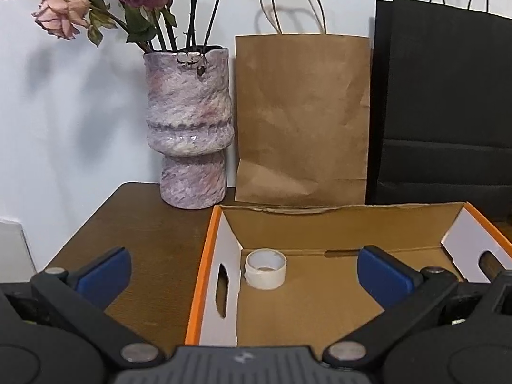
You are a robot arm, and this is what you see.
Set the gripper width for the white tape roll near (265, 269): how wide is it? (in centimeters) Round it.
5 cm
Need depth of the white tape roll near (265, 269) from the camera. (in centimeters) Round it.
37 cm
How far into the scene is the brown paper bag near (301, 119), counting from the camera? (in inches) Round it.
21 in
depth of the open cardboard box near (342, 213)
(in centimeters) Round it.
42 cm
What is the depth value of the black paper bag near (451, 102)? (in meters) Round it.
0.44 m
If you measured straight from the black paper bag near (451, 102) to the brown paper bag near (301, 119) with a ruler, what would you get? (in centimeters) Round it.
23 cm
